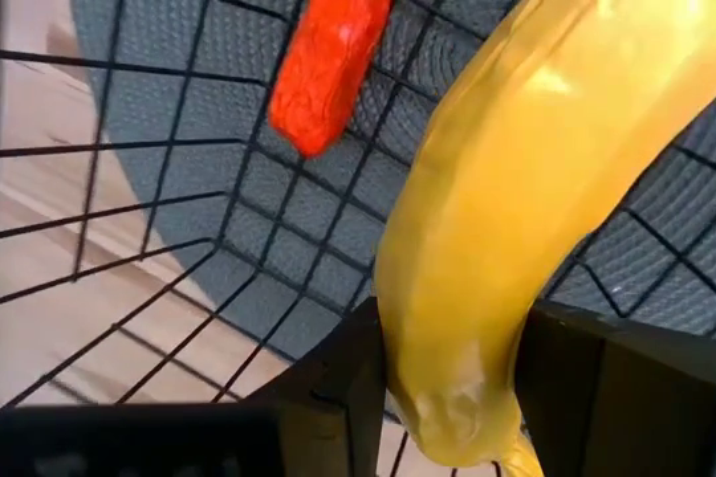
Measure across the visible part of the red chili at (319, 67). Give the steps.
Real span ~ 2.6 cm
Edges: (286, 55), (361, 83)
Span in the image = sqrt((361 - 286)**2 + (83 - 55)**2) = 80 px
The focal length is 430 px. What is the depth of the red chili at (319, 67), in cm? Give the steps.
Depth = focal length * real span / span in the image = 430 * 2.6 / 80 = 14.0 cm
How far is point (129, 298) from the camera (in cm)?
24.4
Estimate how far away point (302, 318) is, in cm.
22.0
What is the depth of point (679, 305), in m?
0.176
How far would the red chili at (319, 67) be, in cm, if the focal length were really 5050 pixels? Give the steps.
Depth = focal length * real span / span in the image = 5050 * 2.6 / 80 = 164.1 cm
